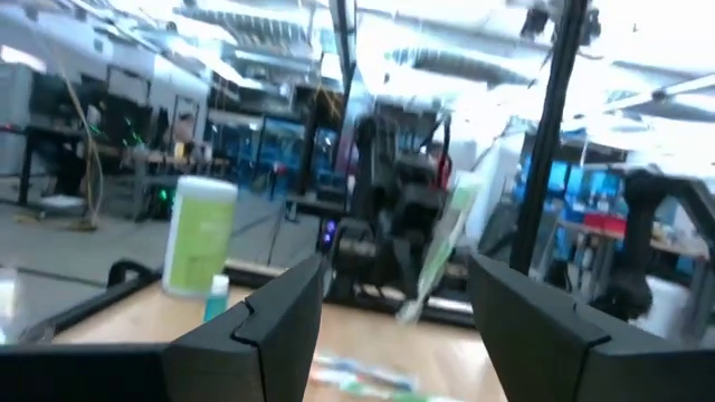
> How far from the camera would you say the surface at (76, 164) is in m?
It's 4.0 m away.
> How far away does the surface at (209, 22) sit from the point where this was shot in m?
4.7 m from the camera.
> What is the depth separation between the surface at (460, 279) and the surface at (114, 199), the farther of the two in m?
The surface at (114, 199) is farther by 3.9 m.
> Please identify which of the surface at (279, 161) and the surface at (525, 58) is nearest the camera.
The surface at (525, 58), by the look of it.
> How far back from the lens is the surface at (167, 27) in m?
The camera is 4.8 m from the surface at (167, 27).
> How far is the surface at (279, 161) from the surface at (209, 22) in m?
That's roughly 2.0 m.
